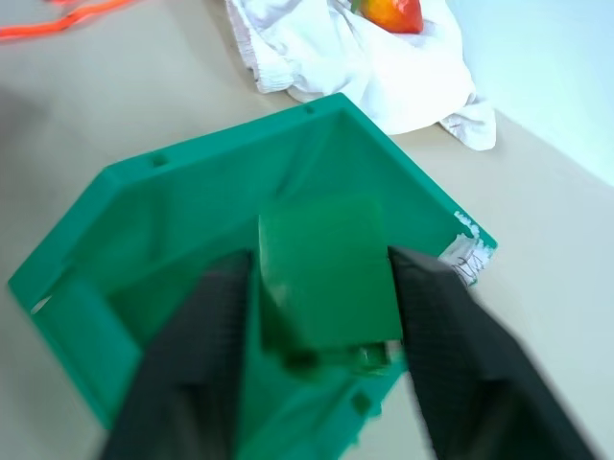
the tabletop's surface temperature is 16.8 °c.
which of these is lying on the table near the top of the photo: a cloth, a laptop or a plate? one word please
cloth
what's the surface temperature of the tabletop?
the tabletop's surface is at 16.8 °c.
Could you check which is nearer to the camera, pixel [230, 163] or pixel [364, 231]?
pixel [364, 231]
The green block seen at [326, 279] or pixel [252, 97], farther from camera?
pixel [252, 97]
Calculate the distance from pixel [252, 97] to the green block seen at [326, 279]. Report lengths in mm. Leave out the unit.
267
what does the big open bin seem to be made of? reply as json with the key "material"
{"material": "plastic"}
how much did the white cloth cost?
can't tell from the photo
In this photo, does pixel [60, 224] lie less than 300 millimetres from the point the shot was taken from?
Yes
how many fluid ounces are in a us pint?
16 fluid ounces
